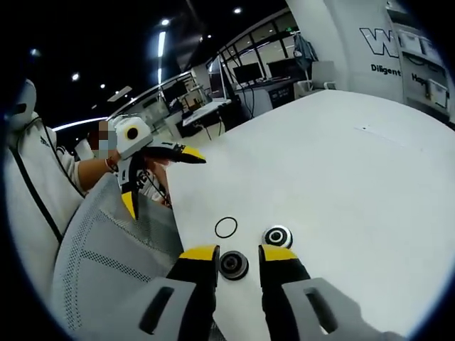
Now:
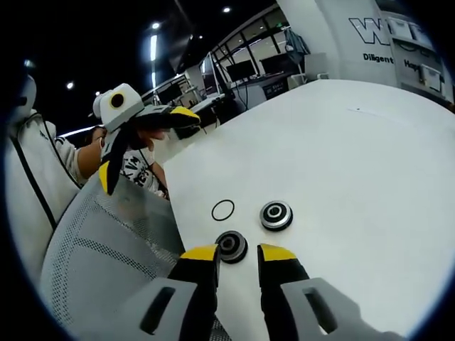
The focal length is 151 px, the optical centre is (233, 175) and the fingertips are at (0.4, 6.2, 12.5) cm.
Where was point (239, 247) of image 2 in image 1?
[241, 267]
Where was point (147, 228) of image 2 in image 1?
[151, 236]
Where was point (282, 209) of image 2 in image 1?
[283, 235]
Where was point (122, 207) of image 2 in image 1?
[126, 216]
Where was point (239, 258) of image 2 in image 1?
[241, 276]
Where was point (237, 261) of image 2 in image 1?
[238, 279]
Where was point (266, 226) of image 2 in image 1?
[267, 244]
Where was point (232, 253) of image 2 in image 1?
[235, 272]
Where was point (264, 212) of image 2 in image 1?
[265, 237]
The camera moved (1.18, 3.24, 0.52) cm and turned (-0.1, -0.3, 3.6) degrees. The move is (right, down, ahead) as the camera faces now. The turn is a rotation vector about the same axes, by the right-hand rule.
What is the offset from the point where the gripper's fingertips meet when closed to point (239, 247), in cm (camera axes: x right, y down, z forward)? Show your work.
Match in image 1: (241, 267)
Lens distortion: too large to triangulate
Estimated depth ≈ 16.7 cm
Right of the camera ≈ 0.7 cm
Down from the camera ≈ 8.7 cm
From the fingertips = (right, down, depth) - fingertips = (0.7, 8.7, 16.7) - (0.4, 6.2, 12.5) = (0.3, 2.5, 4.2) cm
Between the fingers? no
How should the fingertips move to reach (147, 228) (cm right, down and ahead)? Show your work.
Match in image 1: (151, 236)
Lens distortion: too large to triangulate
Estimated depth ≈ 24.3 cm
Right of the camera ≈ -16.6 cm
Down from the camera ≈ 10.2 cm
From the fingertips = (right, down, depth) - fingertips = (-16.6, 10.2, 24.3) - (0.4, 6.2, 12.5) = (-17.0, 4.0, 11.8) cm
Between the fingers? no
